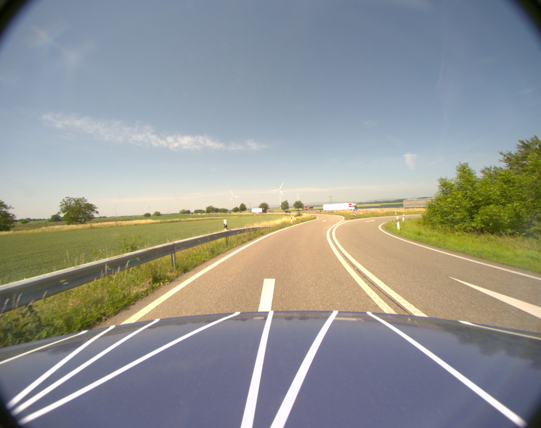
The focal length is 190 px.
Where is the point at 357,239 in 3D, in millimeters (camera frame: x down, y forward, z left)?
(1412, 11536, -5220)

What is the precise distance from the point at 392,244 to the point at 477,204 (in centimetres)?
731

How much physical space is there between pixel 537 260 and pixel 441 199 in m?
7.89

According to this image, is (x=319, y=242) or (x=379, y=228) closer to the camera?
(x=319, y=242)

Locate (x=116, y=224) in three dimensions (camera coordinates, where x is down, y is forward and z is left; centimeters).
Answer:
(234, 5644, 4599)

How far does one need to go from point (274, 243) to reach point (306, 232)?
5.82 metres

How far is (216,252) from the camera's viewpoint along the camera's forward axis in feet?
25.0

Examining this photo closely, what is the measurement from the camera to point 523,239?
358 inches

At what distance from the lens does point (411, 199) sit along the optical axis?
67.9 metres

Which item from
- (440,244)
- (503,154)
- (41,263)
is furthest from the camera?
(503,154)

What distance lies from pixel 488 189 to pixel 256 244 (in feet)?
47.9

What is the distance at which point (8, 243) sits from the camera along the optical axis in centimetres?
2931

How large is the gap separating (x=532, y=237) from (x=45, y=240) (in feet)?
180

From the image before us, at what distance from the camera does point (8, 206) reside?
60.2 metres

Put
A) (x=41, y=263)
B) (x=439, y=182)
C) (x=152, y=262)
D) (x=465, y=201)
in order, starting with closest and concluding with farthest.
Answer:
(x=152, y=262)
(x=465, y=201)
(x=439, y=182)
(x=41, y=263)

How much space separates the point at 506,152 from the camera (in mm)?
17144

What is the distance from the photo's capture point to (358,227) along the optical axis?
19552 millimetres

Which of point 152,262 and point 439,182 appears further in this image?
point 439,182

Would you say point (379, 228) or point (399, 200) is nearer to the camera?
point (379, 228)

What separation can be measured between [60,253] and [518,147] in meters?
47.3

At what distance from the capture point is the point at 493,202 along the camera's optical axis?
38.6ft

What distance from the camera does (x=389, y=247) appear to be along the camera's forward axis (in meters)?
8.77

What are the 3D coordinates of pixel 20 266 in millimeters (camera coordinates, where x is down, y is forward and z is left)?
(4177, 15729, 20744)
